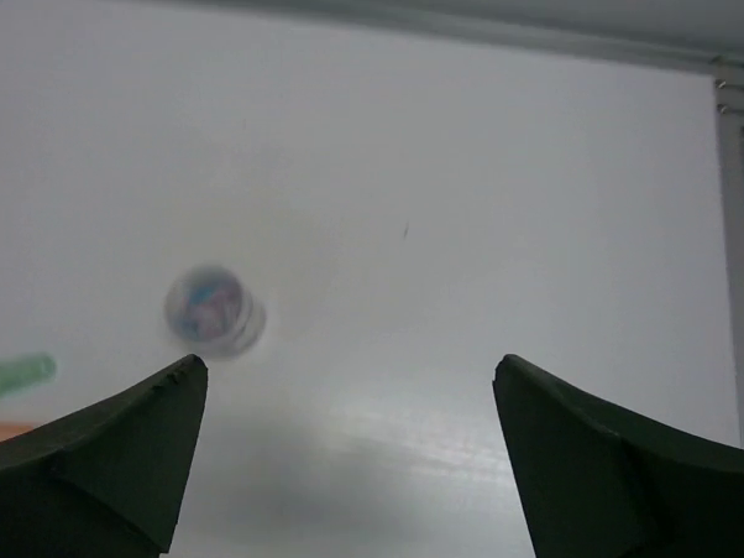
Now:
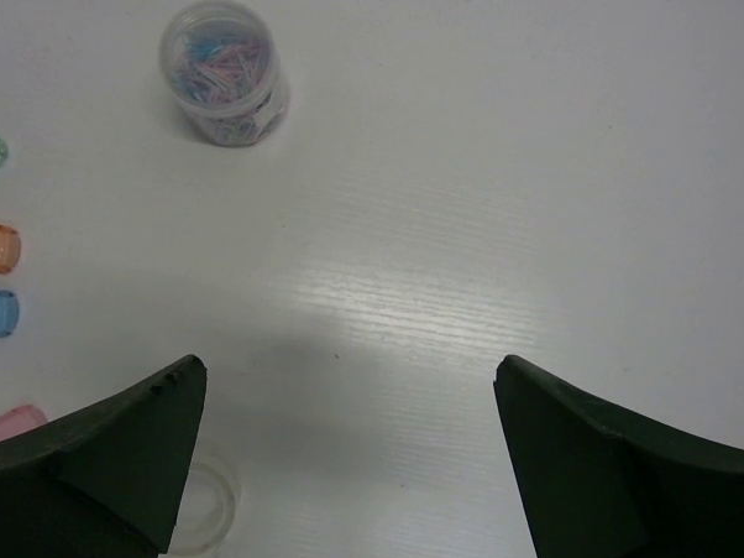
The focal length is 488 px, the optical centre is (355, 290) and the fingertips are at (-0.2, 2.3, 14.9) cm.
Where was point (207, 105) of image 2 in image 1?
[197, 339]
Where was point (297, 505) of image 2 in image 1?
out of view
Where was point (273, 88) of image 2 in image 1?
[248, 320]
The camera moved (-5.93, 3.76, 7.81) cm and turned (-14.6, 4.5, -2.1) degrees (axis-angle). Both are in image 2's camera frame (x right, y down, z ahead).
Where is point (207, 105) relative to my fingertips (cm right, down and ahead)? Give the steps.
In image 1: (197, 339)
Lens distortion: small
Without the rotation = (197, 339) rotated by (14.6, -4.5, 2.1) degrees = (152, 207)
Shift in y = 207 - 105 = 102 px
Pixels from centre = 207 - 290 = -83 px
Depth = (focal length * move down - pixels from centre * move ahead) / shift = (488 * 3.76 - (-83) * 7.81) / 102 = (1834.88 - (-648.23)) / 102 = 2483.11 / 102 = 24.3 cm
Right of the camera: about -7.5 cm
Down from the camera: about -9.3 cm
From the fingertips = (right, down, depth) - fingertips = (-7.5, -9.3, 24.3) - (-0.2, 2.3, 14.9) = (-7.3, -11.6, 9.4) cm
Is that point where the fingertips would close? no
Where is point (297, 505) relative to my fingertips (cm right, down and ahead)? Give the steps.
In image 1: out of view, so can't triangulate
Depth by eye: about 27.9 cm
Right of the camera = (x - centre x) * depth / focal length = (297 - 355) * 27.9 / 488 = -3.3 cm
Down from the camera = (y - centre y) * depth / focal length = (505 - 290) * 27.9 / 488 = 12.3 cm
From the fingertips = (right, down, depth) - fingertips = (-3.3, 12.3, 27.9) - (-0.2, 2.3, 14.9) = (-3.1, 10.0, 13.0) cm
Is that point where the fingertips would close? no
